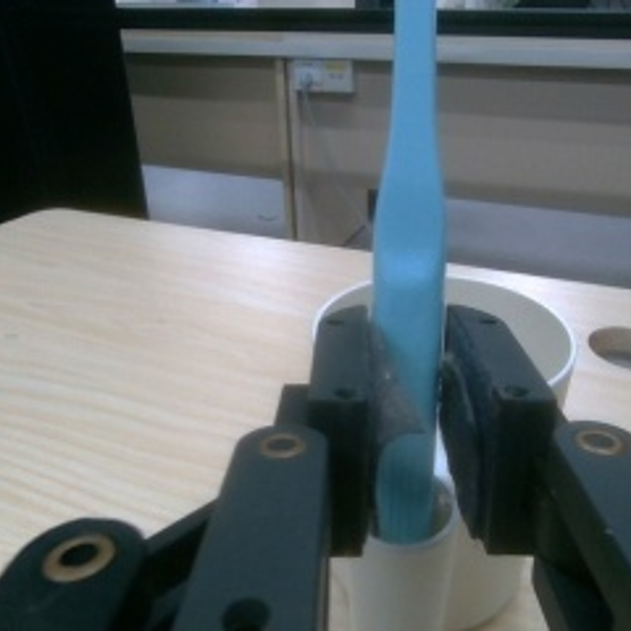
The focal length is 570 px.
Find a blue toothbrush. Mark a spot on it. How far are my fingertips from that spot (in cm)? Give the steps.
Where the fingertips would meet: pixel (399, 348), depth: about 11.2 cm
Blue toothbrush: pixel (406, 316), depth: about 9.3 cm
Forward = object depth - fingertip depth = 9.3 - 11.2 = -1.9 cm
Right of the fingertips: about 0.0 cm
Down from the fingertips: about -0.6 cm
Straight-line distance = sqrt(forward^2 + right^2 + down^2) = sqrt((-1.9)^2 + 0.0^2 + (-0.6)^2) = 2.0 cm
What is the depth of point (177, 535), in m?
0.066
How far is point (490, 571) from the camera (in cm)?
17.3
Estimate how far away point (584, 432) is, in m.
0.072
